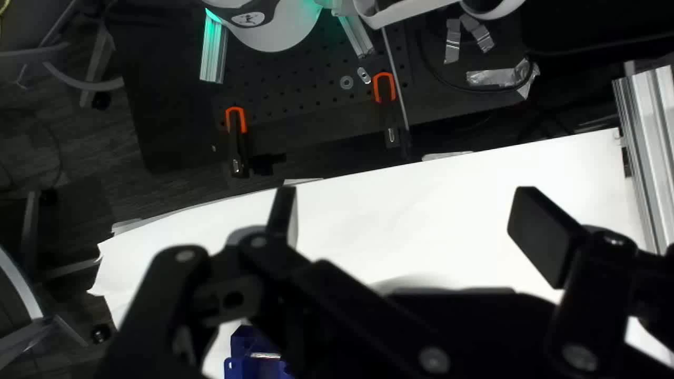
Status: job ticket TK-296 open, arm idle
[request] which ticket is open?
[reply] TK-296
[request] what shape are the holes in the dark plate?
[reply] They're small and round.
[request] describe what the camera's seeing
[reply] A black gripper is held over a white sheet-covered surface, with a dark perforated plate, two orange-tipped clamps and part of a white robot behind it.
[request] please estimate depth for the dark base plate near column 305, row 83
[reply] About 612 millimeters from the camera.
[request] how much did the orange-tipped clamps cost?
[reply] Can't tell from a photo.
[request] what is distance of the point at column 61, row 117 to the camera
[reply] 1516 millimeters.
